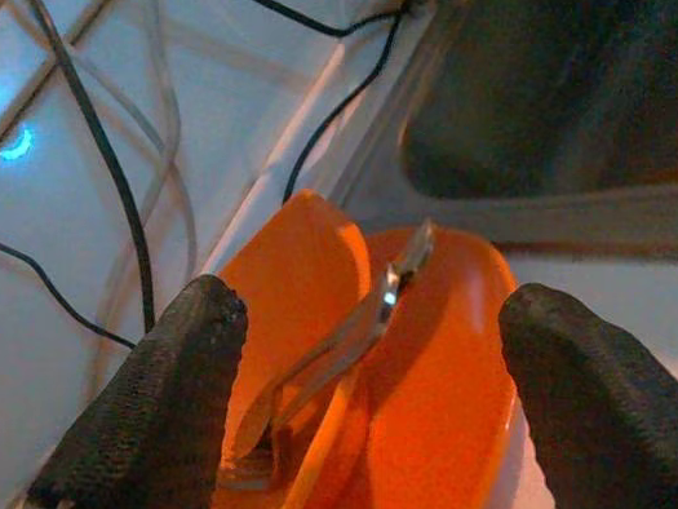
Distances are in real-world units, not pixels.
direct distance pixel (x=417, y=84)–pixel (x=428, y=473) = 12 inches.
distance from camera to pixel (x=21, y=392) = 13 inches.
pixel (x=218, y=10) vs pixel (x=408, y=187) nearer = Pixel (x=408, y=187).
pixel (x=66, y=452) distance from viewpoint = 2 inches.
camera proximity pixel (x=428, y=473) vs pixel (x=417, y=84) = Pixel (x=428, y=473).
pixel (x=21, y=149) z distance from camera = 13 inches.
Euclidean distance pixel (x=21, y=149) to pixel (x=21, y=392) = 6 inches.
